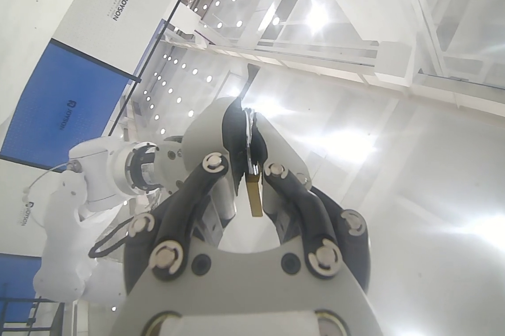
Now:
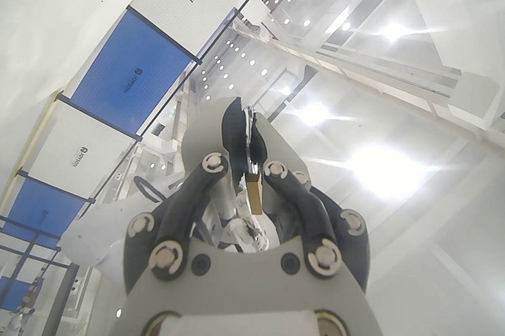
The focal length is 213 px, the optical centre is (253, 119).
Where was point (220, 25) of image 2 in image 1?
[151, 40]
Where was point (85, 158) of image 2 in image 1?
[33, 213]
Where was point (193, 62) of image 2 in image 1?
[131, 83]
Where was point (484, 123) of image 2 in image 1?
[406, 81]
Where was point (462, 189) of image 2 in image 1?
[403, 141]
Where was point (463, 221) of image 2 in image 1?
[411, 167]
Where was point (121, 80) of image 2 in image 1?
[55, 118]
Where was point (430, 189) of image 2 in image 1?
[378, 148]
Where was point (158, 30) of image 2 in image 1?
[85, 55]
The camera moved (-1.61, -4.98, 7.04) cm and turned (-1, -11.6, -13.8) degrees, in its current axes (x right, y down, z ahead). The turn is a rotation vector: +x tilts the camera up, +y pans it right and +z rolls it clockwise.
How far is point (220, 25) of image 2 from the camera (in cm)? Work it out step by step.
In image 1: (151, 40)
Lens distortion: small
With the camera's turn undone = (151, 40) rotated by (1, 11.6, 13.8) degrees = (219, 25)
Disparity in x = 219 - 220 = -1 px, too small to triangulate
Estimated depth ≈ 283.3 cm
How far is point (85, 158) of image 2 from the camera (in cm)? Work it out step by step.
In image 1: (33, 213)
Lens distortion: too large to triangulate
Estimated depth ≈ 329.3 cm
